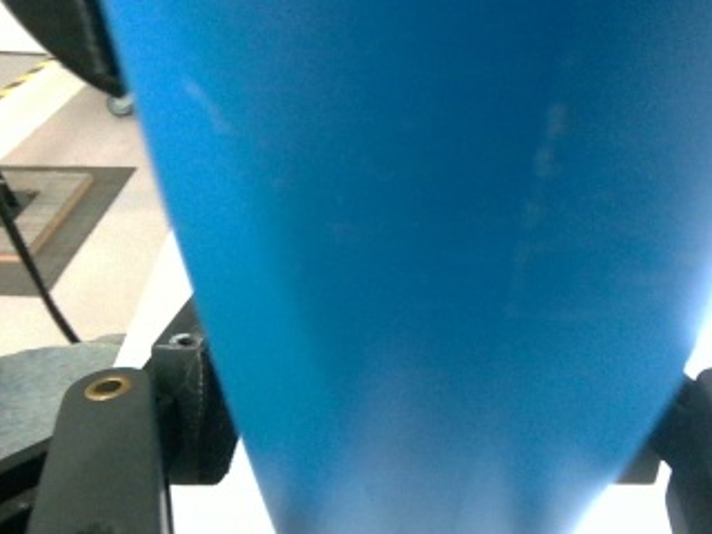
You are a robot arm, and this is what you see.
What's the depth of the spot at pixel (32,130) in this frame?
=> Its depth is about 171.5 cm.
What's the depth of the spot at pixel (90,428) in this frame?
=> Its depth is about 7.9 cm.
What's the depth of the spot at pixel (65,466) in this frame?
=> Its depth is about 7.1 cm.
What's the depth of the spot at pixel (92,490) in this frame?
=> Its depth is about 6.7 cm.
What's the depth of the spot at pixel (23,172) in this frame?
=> Its depth is about 147.5 cm.
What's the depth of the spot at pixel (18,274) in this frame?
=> Its depth is about 112.7 cm.
